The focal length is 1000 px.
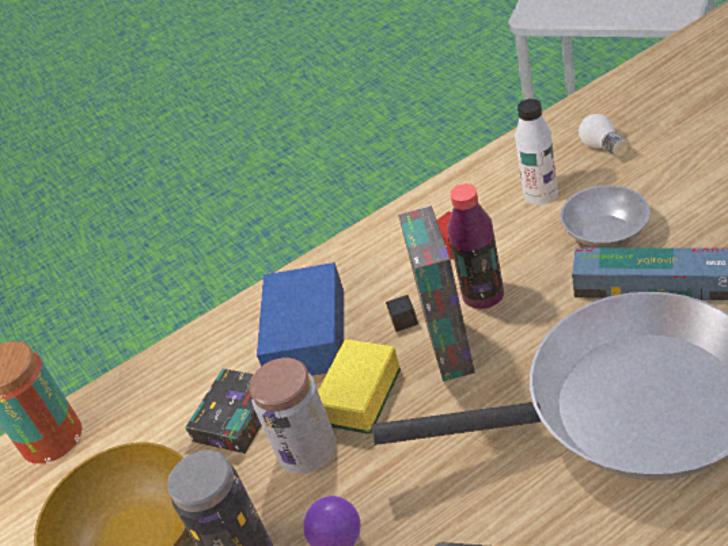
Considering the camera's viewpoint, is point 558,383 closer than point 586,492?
No

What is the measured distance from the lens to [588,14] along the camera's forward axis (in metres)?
2.279

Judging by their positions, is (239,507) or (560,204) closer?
(239,507)

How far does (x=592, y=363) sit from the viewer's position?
1.093m

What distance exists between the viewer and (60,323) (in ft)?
8.549

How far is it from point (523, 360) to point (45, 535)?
1.777 feet

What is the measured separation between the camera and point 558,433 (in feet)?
3.279

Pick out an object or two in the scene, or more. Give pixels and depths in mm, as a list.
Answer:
- box [438, 292]: 1035 mm
- bulb [602, 135]: 1334 mm
- sponge [359, 385]: 1097 mm
- bowl [110, 519]: 1083 mm

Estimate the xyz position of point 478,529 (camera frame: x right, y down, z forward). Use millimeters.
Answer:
(112, 250, 981)

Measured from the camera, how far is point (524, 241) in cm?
126.6

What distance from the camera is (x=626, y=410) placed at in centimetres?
103.8

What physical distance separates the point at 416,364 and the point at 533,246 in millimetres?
231

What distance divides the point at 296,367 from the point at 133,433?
0.264m

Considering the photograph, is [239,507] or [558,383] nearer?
[239,507]

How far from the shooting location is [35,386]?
1101 mm

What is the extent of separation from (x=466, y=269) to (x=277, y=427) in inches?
11.63

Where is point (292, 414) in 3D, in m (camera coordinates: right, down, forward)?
(-0.071, 0.142, 1.006)

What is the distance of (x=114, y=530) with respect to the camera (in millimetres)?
1072
